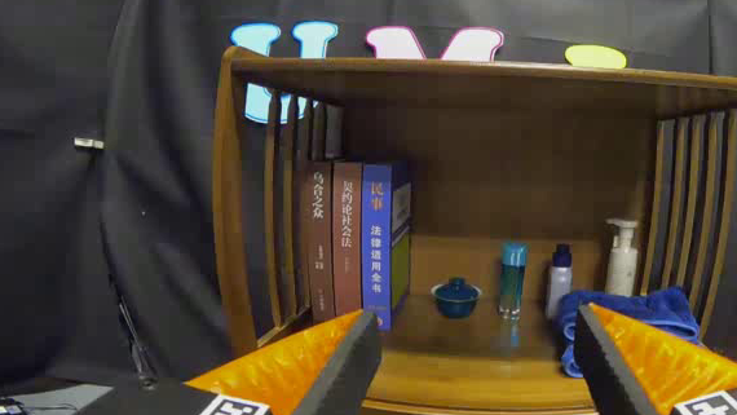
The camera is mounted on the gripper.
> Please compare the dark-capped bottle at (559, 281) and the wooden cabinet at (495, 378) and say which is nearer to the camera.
the wooden cabinet
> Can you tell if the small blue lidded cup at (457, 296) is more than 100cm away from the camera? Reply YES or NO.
NO
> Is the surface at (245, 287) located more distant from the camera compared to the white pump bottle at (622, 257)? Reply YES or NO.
NO
